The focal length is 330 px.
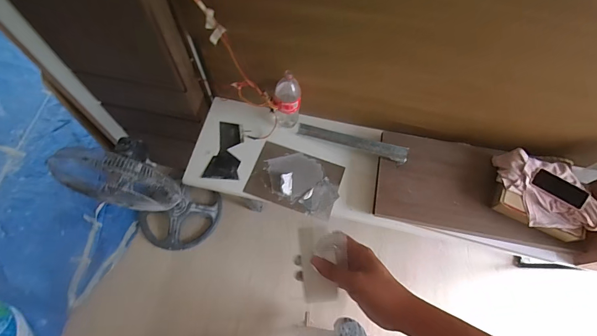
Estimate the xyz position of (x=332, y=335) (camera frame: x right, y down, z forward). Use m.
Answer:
(0.133, 0.655, 1.290)

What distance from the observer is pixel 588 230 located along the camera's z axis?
1.063 m

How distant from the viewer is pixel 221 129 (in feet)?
4.360

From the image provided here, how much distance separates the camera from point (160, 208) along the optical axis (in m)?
1.368

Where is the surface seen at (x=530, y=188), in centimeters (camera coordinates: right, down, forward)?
(79.0, 7.0, 111.9)

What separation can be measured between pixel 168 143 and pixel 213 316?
102.1 centimetres

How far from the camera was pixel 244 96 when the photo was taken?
1.201 meters

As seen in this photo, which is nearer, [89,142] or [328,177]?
[328,177]

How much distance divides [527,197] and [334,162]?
67.2 centimetres

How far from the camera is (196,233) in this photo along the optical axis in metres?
1.929

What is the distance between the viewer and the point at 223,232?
1.930 metres

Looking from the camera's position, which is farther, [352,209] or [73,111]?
[73,111]

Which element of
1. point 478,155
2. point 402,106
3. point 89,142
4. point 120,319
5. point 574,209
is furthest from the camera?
point 89,142

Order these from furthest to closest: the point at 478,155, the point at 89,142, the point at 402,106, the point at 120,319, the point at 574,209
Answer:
the point at 89,142
the point at 120,319
the point at 402,106
the point at 478,155
the point at 574,209

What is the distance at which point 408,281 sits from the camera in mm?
1883

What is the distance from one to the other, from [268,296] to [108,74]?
131.1 cm

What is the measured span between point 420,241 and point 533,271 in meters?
0.646

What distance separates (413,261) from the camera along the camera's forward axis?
1894 millimetres

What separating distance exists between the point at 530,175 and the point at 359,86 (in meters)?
0.695

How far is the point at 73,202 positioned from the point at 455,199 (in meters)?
2.036

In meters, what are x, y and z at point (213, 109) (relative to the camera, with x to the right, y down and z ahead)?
(-0.345, -0.237, 1.339)

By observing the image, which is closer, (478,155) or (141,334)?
(478,155)

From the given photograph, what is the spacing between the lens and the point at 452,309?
1.880m
